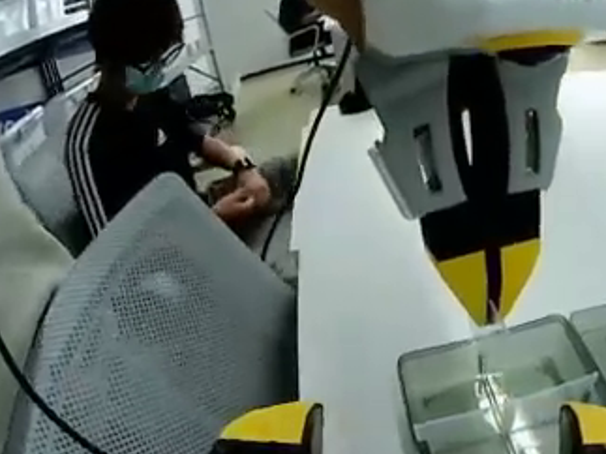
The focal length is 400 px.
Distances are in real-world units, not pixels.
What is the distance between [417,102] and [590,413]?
117 millimetres

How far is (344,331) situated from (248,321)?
81mm

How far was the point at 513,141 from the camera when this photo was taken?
136 mm

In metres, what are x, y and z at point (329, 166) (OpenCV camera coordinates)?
(0.037, -0.088, 0.571)

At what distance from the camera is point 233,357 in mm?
298

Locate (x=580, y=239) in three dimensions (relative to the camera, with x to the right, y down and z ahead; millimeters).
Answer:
(262, 12, 313)

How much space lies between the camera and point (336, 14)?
0.141m

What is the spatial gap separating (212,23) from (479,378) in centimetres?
448.0

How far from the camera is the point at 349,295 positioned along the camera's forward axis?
0.356m

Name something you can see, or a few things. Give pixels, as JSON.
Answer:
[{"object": "thin clear divider", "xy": [518, 424]}, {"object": "person", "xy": [154, 94]}]

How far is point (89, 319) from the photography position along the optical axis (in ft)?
0.727

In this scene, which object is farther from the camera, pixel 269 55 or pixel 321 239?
pixel 269 55

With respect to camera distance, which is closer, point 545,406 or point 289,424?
point 289,424

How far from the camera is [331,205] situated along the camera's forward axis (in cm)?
48.5

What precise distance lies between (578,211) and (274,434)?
1.296ft

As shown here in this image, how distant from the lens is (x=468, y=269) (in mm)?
153

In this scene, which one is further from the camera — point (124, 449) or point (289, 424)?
point (124, 449)

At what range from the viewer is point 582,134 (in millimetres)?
463
